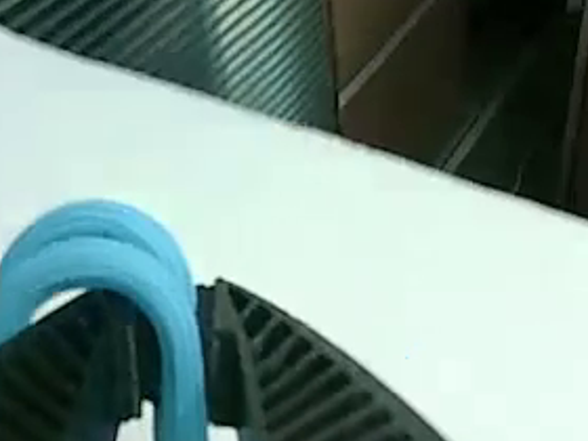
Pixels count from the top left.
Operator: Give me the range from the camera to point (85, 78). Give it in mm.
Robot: 659 millimeters
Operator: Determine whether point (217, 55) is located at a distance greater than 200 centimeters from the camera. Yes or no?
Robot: no
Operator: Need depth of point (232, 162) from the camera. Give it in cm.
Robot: 58.3 centimeters
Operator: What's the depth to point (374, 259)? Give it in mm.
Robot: 519 millimeters
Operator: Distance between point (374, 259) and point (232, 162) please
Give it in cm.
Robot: 11.8 centimeters
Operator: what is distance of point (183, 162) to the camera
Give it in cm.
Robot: 58.5 centimeters
